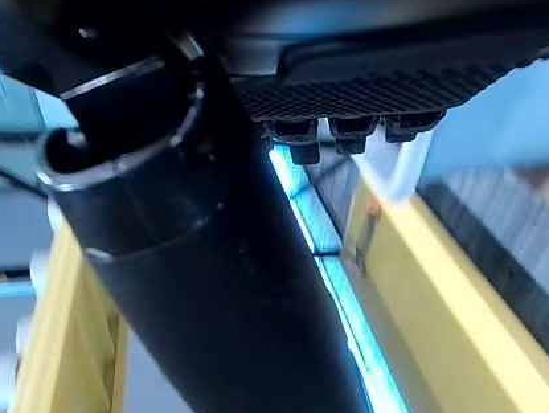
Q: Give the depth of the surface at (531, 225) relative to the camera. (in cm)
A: 88.7 cm.
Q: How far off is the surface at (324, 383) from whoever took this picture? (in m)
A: 0.070 m.
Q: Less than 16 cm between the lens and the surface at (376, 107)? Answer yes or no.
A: Yes.
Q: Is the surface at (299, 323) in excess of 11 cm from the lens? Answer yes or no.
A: No.
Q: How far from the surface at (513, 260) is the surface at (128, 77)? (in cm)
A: 108.9 cm.
